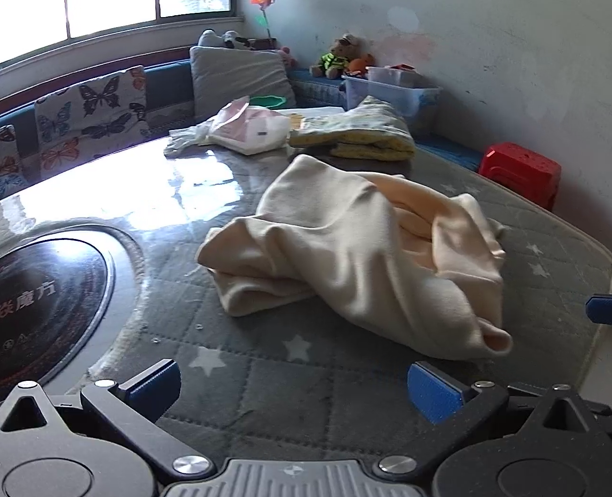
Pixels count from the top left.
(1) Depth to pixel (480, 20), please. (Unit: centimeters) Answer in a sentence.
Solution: Along the camera's viewing axis, pixel (480, 20) is 103.7 cm out.
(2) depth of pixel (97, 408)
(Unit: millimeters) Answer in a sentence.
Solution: In camera coordinates, pixel (97, 408) has a depth of 72 mm.
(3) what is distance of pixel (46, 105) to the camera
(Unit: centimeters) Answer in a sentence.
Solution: Pixel (46, 105) lies at roughly 110.8 cm from the camera.
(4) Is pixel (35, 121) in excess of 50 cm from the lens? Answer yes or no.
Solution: yes
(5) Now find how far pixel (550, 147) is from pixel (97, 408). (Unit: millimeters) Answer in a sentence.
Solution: The distance separating pixel (97, 408) and pixel (550, 147) is roughly 1494 mm.
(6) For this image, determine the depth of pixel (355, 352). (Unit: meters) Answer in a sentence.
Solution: The range from the camera to pixel (355, 352) is 0.202 m.
